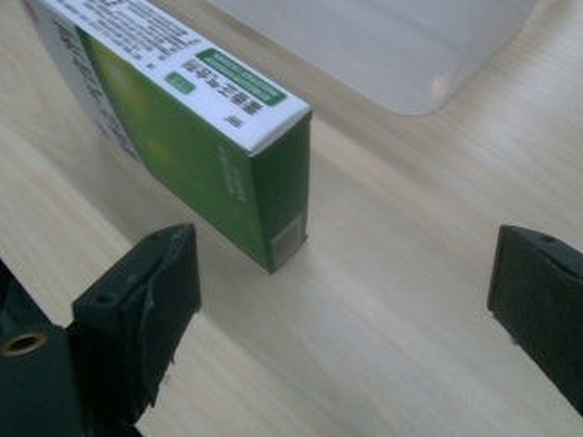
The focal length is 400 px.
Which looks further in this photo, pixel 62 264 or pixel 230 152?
pixel 62 264

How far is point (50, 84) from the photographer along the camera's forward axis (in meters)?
0.27

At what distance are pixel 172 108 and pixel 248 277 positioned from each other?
93 millimetres

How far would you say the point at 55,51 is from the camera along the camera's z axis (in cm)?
17.9

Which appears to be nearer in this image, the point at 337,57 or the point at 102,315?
the point at 102,315

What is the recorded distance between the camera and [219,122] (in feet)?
0.39

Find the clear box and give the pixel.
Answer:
(405,55)

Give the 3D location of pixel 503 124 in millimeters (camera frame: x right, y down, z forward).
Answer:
(135, -60, 245)

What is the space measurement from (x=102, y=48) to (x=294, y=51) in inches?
6.60

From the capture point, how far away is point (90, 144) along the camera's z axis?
240 millimetres

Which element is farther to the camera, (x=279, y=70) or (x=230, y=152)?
(x=279, y=70)

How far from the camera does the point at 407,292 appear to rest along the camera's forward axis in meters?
0.19

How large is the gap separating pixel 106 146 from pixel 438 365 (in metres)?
0.22

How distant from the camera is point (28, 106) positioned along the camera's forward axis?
25.7cm

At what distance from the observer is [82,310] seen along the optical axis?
6.5cm

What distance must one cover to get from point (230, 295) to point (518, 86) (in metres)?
0.23

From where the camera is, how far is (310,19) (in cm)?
25.1

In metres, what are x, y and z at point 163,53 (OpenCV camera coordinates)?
(-0.043, -0.055, 0.134)
